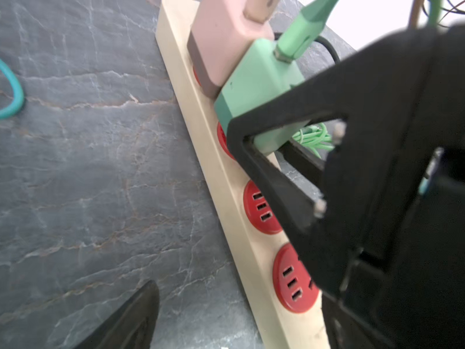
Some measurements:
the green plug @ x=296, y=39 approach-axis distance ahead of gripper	35 millimetres
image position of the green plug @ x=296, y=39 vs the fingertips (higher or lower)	higher
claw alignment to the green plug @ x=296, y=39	right: 23 millimetres, up: 99 millimetres
